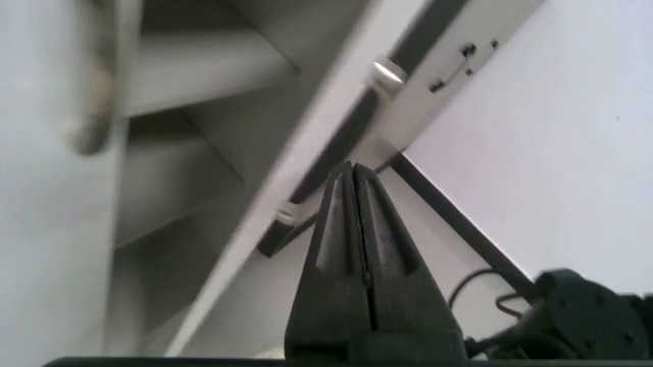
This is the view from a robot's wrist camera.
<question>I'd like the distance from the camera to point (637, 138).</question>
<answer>Its depth is about 0.734 m.</answer>
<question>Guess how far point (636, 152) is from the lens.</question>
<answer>Its depth is about 0.744 m.</answer>
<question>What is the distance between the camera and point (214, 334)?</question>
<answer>Approximately 0.772 m.</answer>
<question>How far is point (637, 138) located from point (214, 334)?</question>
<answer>I'd say 1.084 m.</answer>
